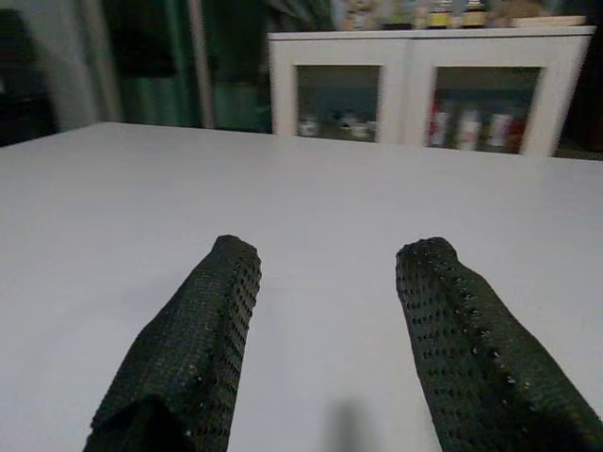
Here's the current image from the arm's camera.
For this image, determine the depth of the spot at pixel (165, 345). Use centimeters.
The spot at pixel (165, 345) sits 6.0 cm from the camera.
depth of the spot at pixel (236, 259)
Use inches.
The distance from the camera to the spot at pixel (236, 259) is 3.3 in.
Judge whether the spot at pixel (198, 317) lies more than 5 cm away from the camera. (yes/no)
Yes.
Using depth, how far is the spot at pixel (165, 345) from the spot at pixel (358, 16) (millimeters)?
The distance from the spot at pixel (165, 345) to the spot at pixel (358, 16) is 1085 mm.
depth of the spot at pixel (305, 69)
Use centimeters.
Measured from the camera, the spot at pixel (305, 69) is 90.4 cm away.
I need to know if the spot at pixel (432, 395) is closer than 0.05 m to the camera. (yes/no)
No.
